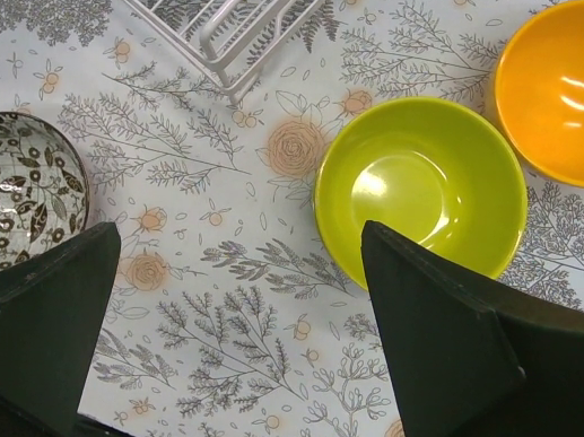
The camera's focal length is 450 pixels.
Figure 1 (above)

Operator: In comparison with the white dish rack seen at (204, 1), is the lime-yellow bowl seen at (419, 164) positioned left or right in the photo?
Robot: right
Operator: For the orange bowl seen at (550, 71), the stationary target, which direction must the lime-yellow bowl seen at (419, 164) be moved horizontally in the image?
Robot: right
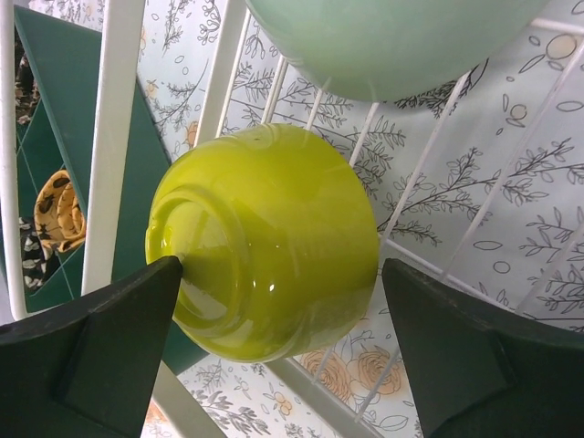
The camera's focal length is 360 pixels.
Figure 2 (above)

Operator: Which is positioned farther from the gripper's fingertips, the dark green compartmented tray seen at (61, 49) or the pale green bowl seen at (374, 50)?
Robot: the dark green compartmented tray
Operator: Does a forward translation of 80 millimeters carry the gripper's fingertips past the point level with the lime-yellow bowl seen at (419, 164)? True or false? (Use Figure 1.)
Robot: false
